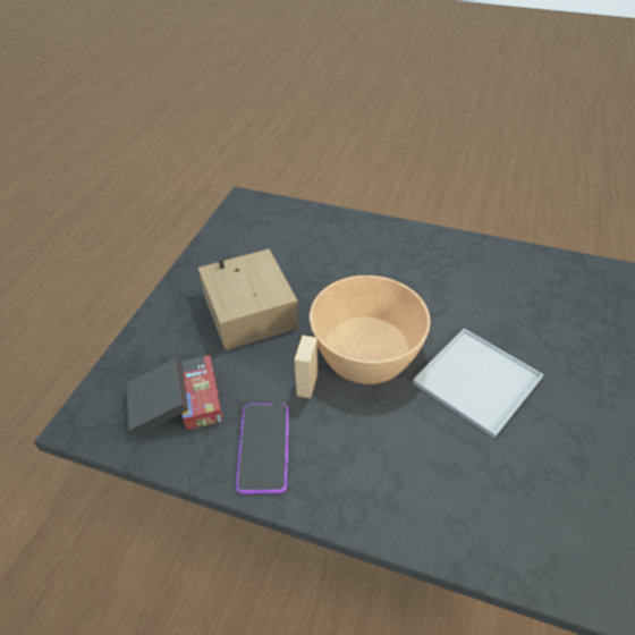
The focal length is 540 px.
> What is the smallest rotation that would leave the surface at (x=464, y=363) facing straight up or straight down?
0°
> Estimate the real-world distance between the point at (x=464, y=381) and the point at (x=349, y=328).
235 millimetres
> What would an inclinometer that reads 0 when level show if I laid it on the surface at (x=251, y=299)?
1°
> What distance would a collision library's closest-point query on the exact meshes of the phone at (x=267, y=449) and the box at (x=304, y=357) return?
30 millimetres
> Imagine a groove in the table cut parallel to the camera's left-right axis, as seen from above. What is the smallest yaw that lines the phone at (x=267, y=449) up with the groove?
89°
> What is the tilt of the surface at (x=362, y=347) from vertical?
90°
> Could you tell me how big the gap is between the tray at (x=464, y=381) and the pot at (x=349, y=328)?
25 millimetres
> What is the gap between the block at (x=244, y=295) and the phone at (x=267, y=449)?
137 millimetres
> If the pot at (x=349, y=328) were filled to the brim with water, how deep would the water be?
86 millimetres
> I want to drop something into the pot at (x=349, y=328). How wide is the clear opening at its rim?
203 millimetres
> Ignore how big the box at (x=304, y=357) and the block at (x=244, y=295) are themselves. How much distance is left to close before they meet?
105 millimetres
